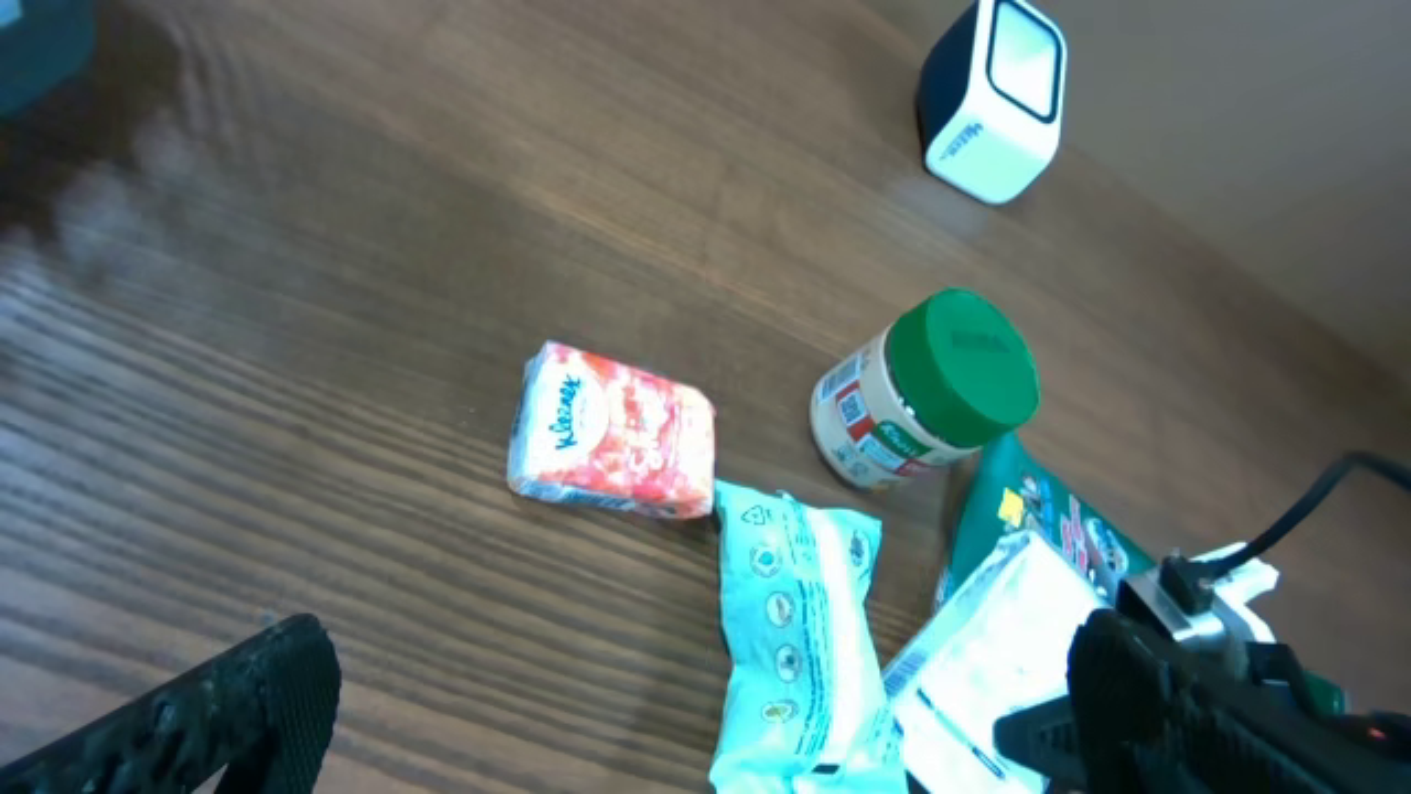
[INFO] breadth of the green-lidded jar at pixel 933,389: 0.061 metres.
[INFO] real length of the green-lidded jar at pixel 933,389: 0.099 metres.
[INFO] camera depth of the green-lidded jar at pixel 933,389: 0.284 metres.
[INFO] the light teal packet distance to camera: 0.237 metres.
